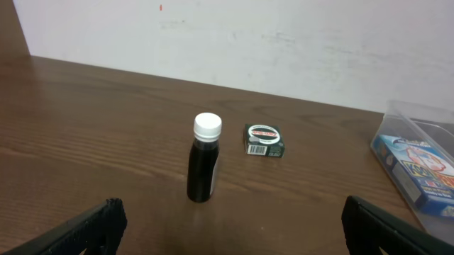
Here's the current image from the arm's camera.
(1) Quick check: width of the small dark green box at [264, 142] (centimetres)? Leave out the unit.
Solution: 6.6
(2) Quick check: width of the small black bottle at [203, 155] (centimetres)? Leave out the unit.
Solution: 3.2
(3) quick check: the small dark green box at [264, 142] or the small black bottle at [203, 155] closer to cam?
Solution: small black bottle
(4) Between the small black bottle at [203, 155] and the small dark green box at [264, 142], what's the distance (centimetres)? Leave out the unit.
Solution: 15.1
